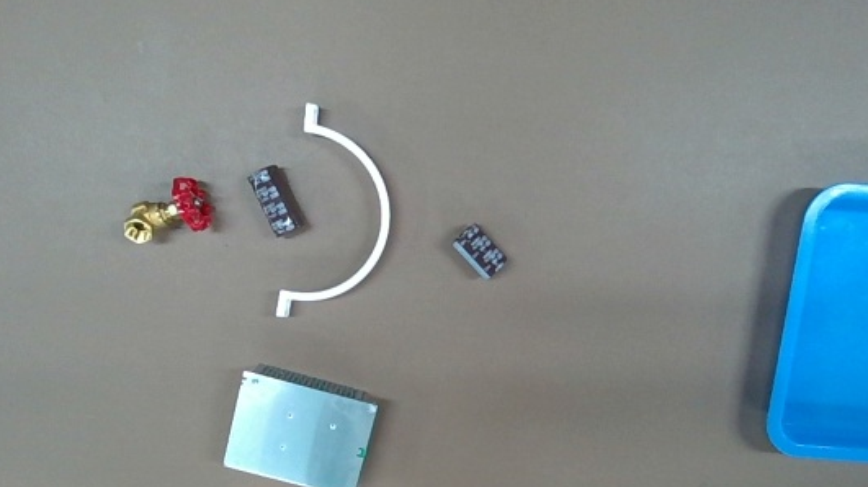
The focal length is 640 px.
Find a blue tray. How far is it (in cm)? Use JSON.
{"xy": [847, 386], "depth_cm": 63.2}
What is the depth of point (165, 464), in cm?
64.7
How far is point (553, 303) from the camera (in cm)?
62.0
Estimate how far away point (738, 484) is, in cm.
65.2
